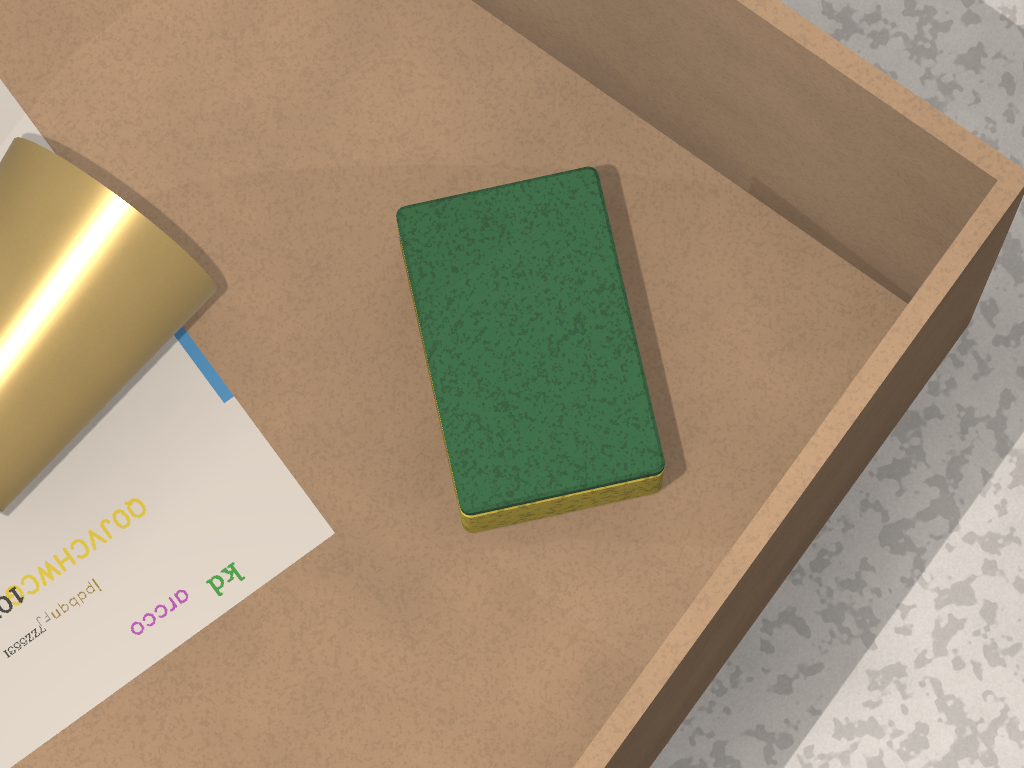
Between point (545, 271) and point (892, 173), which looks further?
point (545, 271)

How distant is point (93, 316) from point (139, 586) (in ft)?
0.284

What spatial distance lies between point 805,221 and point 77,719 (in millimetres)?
242

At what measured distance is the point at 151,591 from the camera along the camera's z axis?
4.059ft

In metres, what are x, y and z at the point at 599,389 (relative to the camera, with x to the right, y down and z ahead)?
(0.023, 0.001, 1.211)

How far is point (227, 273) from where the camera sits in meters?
1.255

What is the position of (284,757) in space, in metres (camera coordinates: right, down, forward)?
(-0.062, 0.101, 1.228)

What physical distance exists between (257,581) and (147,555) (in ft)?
0.102

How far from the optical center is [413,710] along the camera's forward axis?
1230 millimetres

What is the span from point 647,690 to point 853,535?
0.192 meters

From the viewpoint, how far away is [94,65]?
126.7 cm

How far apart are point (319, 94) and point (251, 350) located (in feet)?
0.247

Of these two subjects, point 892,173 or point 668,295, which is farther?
point 668,295

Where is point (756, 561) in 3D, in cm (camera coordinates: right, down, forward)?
(5.8, 4.2, 107.9)

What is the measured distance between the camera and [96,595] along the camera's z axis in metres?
1.237

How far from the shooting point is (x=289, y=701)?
123.1 cm

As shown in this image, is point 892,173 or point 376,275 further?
point 376,275

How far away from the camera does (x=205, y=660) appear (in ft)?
4.046

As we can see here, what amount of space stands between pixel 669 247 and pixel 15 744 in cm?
22.6

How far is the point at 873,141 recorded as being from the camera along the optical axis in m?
1.127

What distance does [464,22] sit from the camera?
1268mm
